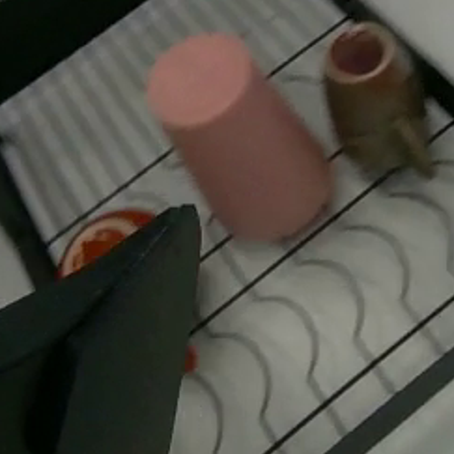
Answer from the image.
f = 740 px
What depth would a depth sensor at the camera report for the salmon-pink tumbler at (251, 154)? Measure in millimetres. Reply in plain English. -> I'd say 405 mm.
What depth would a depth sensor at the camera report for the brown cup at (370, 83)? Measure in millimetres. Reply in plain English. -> I'd say 416 mm.
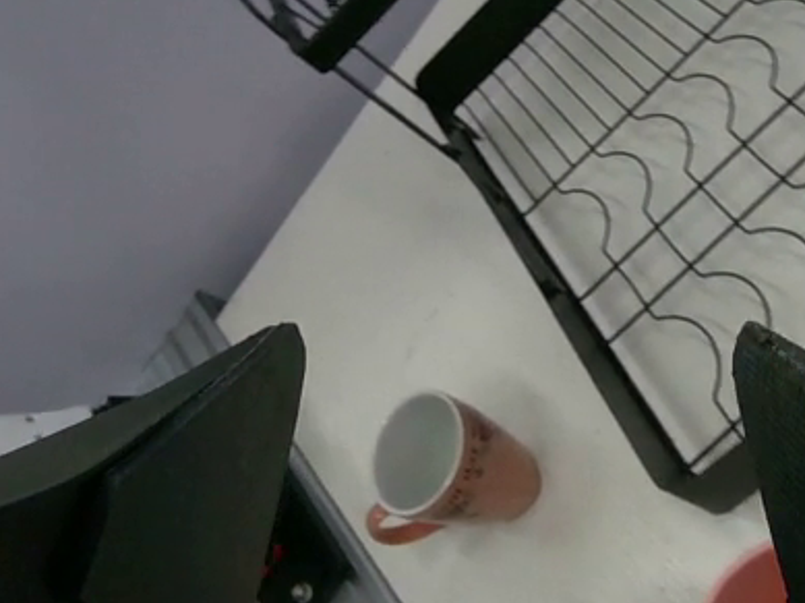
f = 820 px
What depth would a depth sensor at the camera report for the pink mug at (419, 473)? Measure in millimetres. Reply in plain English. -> I'd say 463 mm.
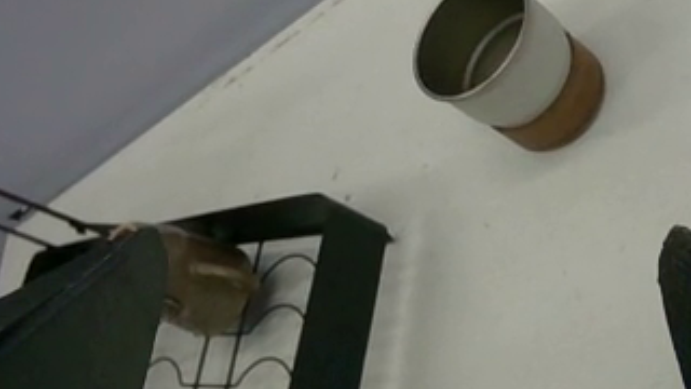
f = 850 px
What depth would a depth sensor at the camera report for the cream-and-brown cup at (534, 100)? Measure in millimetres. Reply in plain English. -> I'd say 444 mm.
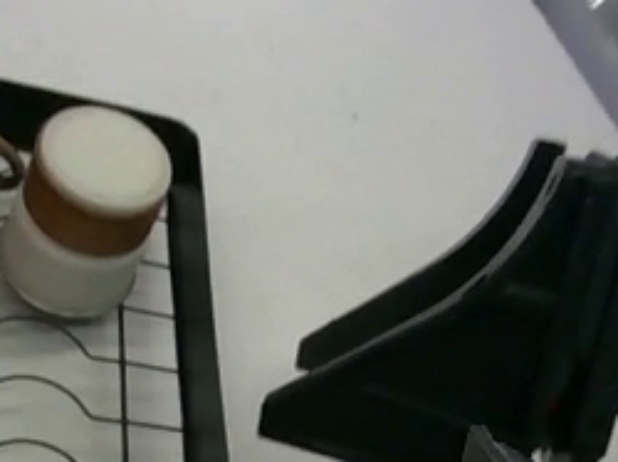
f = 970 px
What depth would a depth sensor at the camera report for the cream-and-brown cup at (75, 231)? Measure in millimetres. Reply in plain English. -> I'd say 458 mm.
